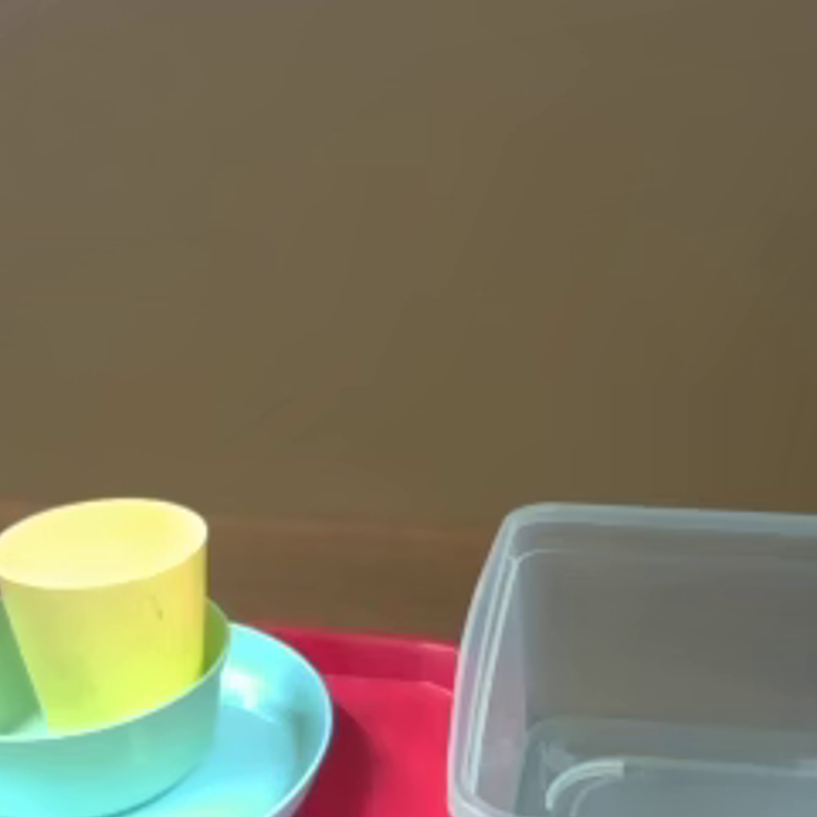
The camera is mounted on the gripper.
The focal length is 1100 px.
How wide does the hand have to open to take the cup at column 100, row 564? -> Roughly 6.8 centimeters.
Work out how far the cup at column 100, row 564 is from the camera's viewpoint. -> 38.9 centimeters.
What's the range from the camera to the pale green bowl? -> The pale green bowl sits about 36.1 centimeters away.
